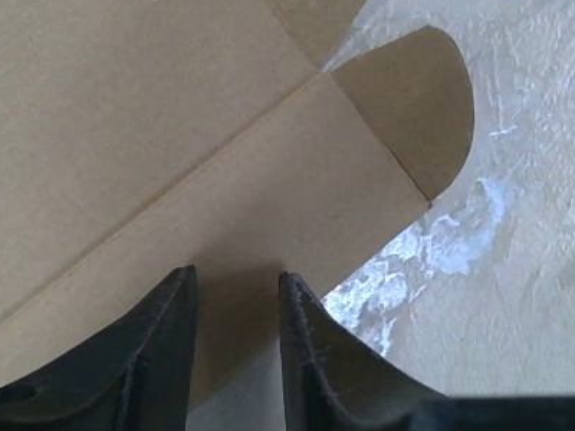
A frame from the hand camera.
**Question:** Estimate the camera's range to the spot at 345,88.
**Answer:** around 15.9 cm

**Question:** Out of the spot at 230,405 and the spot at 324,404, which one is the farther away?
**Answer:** the spot at 230,405

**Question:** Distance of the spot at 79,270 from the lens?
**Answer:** around 14.4 cm

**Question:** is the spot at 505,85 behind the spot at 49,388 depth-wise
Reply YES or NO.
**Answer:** YES

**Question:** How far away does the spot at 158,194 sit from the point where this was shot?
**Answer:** around 14.8 cm

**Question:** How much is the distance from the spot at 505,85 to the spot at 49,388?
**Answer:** around 14.8 cm

